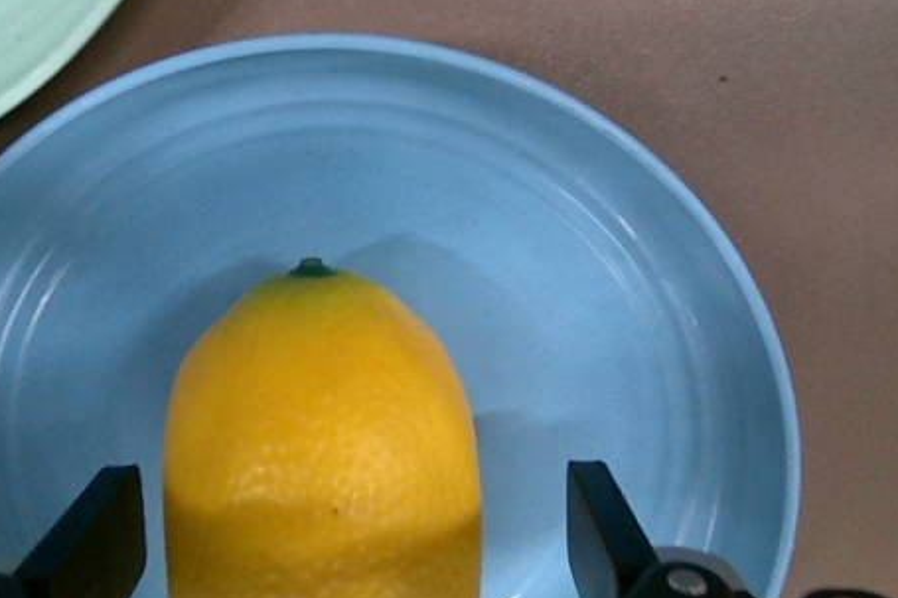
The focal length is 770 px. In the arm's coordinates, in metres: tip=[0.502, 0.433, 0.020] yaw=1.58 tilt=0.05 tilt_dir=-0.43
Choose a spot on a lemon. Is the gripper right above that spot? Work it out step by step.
Lemon: pixel (320, 476)
Going straight down, the gripper lands at: (355, 480)
Error right in the picture ≈ -0.002 m
Error up in the picture ≈ 0.023 m
Picture right, in the arm's axes = (cos(yaw), sin(yaw)) = (cos(1.58), sin(1.58)) = (-0.009, 1.000)
Picture up, in the arm's axes = (-sin(yaw), cos(yaw)) = (-1.000, -0.009)
Move = error right · picture right + error up · picture up = -0.002 · (-0.009, 1.000) + 0.023 · (-1.000, -0.009) = (-0.023, -0.002) m
Goal = tip + move = (0.502, 0.433) + (-0.023, -0.002) = (0.479, 0.431) m
Distance to move = √((-0.023)² + (-0.002)²) = 0.023 m
Lined up (within 0.02 m)? 0.023 ≥ 0.02, so no
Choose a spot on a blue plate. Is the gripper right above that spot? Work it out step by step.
Blue plate: pixel (618, 279)
Going straight down, the gripper lands at: (355, 480)
Error right in the picture ≈ 0.056 m
Error up in the picture ≈ 0.042 m
Picture right, in the arm's axes = (cos(yaw), sin(yaw)) = (cos(1.58), sin(1.58)) = (-0.009, 1.000)
Picture up, in the arm's axes = (-sin(yaw), cos(yaw)) = (-1.000, -0.009)
Move = error right · picture right + error up · picture up = 0.056 · (-0.009, 1.000) + 0.042 · (-1.000, -0.009) = (-0.043, 0.056) m
Goal = tip + move = (0.502, 0.433) + (-0.043, 0.056) = (0.459, 0.489) m
Distance to move = √((-0.043)² + 0.056²) = 0.071 m
Lined up (within 0.02 m)? 0.071 ≥ 0.02, so no
